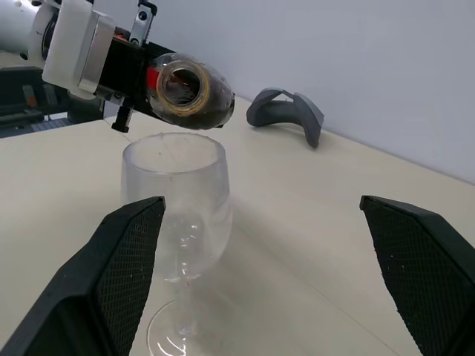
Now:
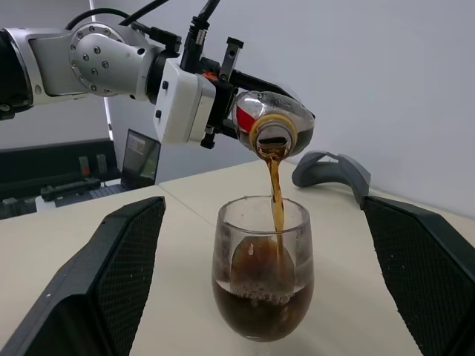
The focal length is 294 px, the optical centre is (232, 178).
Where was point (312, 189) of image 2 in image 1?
[266, 129]
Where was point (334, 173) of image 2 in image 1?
[288, 113]
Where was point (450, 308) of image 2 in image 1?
on the gripper
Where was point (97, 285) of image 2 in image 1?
on the gripper
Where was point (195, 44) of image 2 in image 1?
out of view
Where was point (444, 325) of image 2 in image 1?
on the gripper
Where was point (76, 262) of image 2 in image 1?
on the gripper
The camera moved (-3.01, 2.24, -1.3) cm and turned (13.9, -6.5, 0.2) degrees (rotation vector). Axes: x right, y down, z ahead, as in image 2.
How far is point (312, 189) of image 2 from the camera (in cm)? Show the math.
In image 1: (266, 129)
Lens distortion: small
Without the rotation = (266, 129) rotated by (-13.9, 6.5, -0.2) degrees = (300, 200)
Parallax in x = 300 − 312 = -12 px
Pixels from centre = 300 − 232 = 68 px
Depth = (focal length × move right − pixels from centre × move ahead) ÷ parallax = (294 × (-3.01) − 68 × (-1.3)) ÷ (-12) = (-884.94 − (-88.4)) ÷ (-12) = -796.54 ÷ (-12) = 66.4 cm
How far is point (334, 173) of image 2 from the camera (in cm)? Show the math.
In image 1: (288, 113)
Lens distortion: small
Without the rotation = (288, 113) rotated by (-13.9, 6.5, -0.2) degrees = (322, 184)
Parallax in x = 322 − 334 = -12 px
Pixels from centre = 322 − 232 = 90 px
Depth = (focal length × move right − pixels from centre × move ahead) ÷ parallax = (294 × (-3.01) − 90 × (-1.3)) ÷ (-12) = (-884.94 − (-117)) ÷ (-12) = -767.94 ÷ (-12) = 64.0 cm
